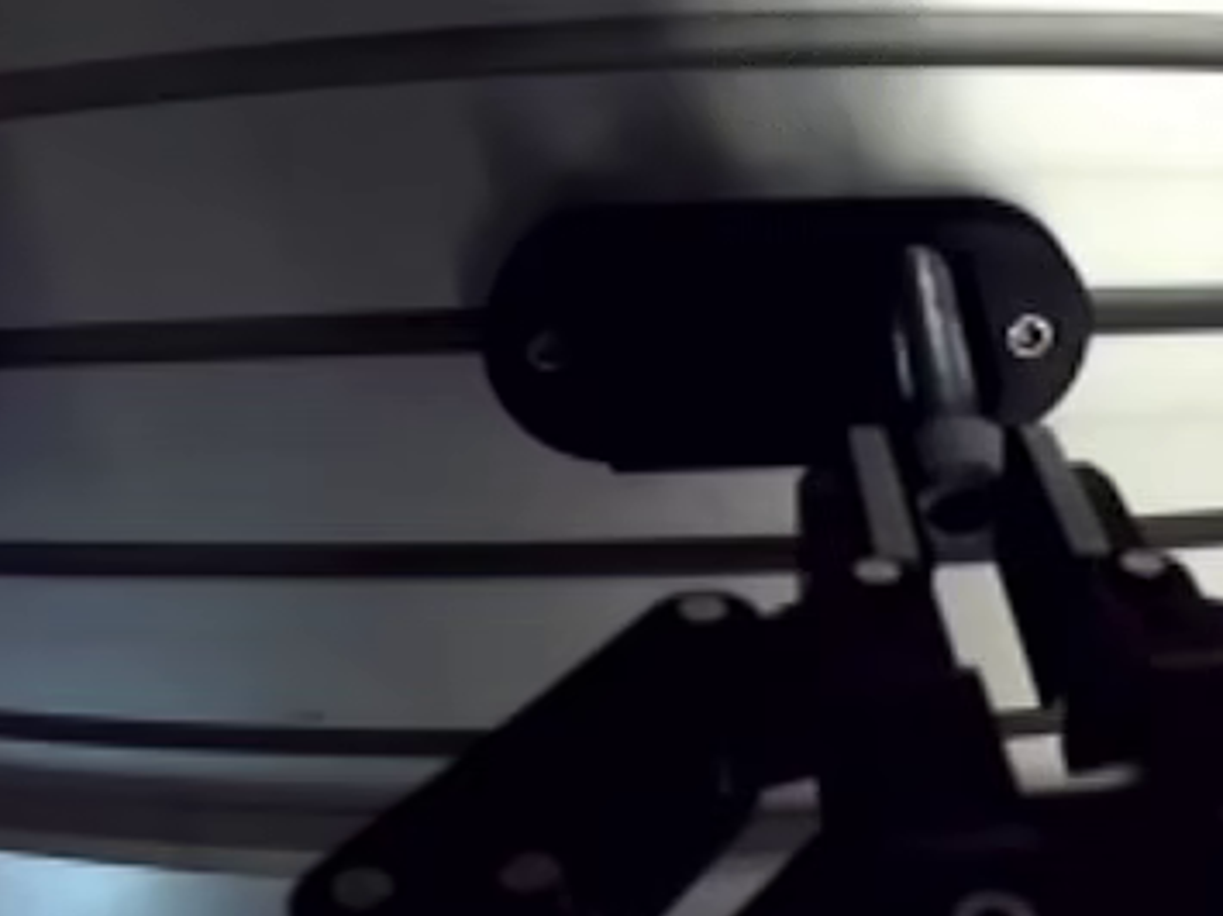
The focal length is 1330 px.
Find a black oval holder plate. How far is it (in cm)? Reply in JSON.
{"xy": [673, 339], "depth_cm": 22.0}
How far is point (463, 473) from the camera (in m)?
0.245
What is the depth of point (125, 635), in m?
0.263
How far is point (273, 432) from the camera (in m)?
0.241
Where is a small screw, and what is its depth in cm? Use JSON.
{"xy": [1035, 335], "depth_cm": 22.4}
